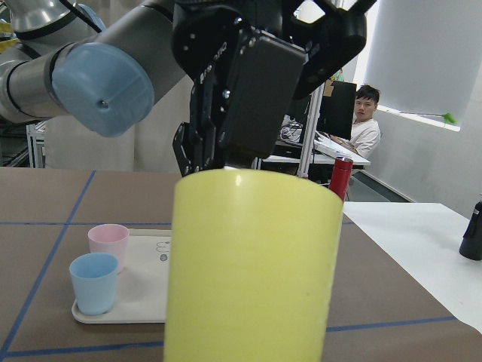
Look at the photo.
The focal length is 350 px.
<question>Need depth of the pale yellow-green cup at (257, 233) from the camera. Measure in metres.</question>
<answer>0.149 m</answer>
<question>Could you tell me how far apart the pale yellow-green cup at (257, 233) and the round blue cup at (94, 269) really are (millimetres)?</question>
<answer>555 mm</answer>
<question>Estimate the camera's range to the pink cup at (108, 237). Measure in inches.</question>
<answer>28.7 in</answer>
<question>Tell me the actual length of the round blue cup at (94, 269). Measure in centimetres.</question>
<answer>10.4 cm</answer>
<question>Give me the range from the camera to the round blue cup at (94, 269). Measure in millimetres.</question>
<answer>616 mm</answer>
